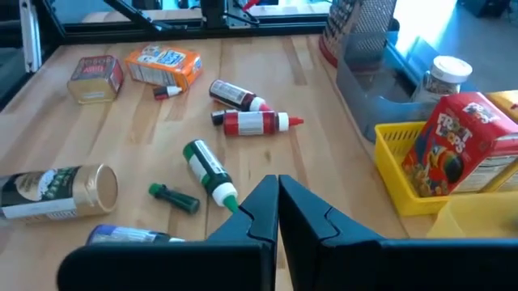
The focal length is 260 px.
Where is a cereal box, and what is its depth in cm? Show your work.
Position in the image: (458, 149)
Edges: (436, 105), (473, 170)
Size in the image = √((473 − 436)² + (170 − 105)²) = 75 px
True size ≈ 7.6 cm
Distance = focal length × true size ÷ size in the image = 260 × 7.6 ÷ 75 = 26.3 cm
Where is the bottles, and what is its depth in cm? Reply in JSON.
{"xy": [259, 122], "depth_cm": 38.2}
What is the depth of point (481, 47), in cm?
227.5
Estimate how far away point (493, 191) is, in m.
0.28
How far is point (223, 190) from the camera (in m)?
0.30
